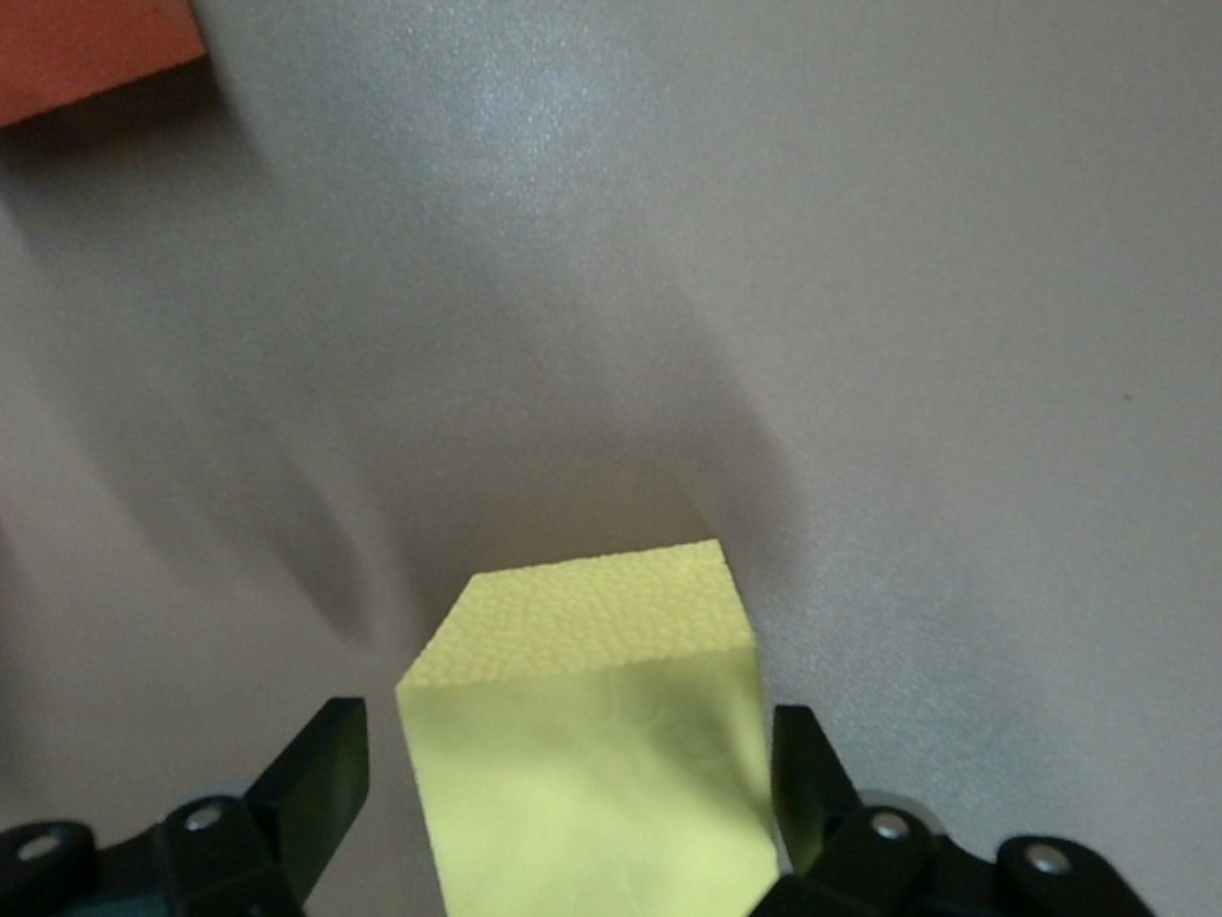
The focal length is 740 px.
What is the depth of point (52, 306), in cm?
17.4
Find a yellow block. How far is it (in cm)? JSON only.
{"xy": [583, 707], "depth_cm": 11.9}
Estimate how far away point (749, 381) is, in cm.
17.1
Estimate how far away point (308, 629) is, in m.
0.185
